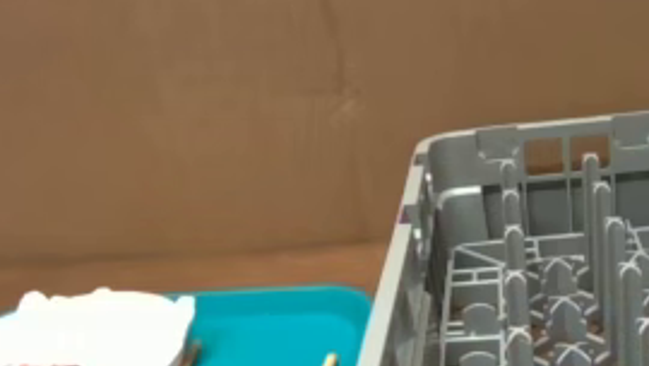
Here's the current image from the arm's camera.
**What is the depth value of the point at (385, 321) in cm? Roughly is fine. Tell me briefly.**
The point at (385, 321) sits about 32 cm away.

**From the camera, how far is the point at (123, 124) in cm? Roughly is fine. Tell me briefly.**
About 68 cm from the camera.

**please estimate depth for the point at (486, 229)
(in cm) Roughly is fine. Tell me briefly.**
The point at (486, 229) sits about 57 cm away.

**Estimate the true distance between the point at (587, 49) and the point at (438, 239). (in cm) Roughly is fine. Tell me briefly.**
Estimated: 18 cm.

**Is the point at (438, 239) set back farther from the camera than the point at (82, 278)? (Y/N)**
N

